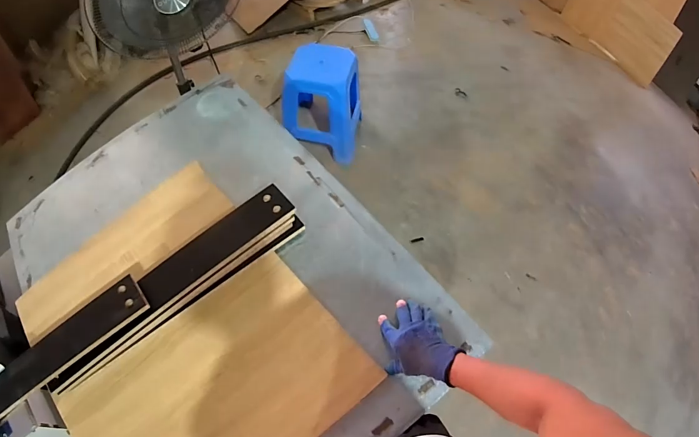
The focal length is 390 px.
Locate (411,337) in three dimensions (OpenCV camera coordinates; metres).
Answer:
(0.105, 0.198, 0.614)

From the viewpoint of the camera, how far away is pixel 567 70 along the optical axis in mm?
2330

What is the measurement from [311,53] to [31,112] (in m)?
1.801

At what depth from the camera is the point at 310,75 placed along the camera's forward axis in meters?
1.456

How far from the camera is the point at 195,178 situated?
826 mm

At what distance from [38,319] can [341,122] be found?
134.4 centimetres

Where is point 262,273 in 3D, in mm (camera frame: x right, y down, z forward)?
(-167, 105, 723)

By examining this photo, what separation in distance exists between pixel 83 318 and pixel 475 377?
26.55 inches

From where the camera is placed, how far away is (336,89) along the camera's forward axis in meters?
1.512

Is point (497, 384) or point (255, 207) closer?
point (497, 384)

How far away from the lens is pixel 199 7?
1850 mm

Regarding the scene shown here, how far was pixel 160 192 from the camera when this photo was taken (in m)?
0.796

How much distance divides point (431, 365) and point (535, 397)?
19.8cm

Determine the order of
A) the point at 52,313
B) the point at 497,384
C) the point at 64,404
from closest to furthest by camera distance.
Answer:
the point at 497,384 → the point at 64,404 → the point at 52,313

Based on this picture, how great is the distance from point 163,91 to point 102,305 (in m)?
1.598

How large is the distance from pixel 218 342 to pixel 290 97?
1.130 meters

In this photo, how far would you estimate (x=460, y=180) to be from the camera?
1.866 m

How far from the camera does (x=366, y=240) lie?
0.782m

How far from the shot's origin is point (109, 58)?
1.943 metres

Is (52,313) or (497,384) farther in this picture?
(52,313)

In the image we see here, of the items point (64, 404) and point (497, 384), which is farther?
point (64, 404)

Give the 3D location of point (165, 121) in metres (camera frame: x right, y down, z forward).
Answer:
(-0.480, -0.255, 0.902)

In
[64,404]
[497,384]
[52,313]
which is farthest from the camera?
[52,313]
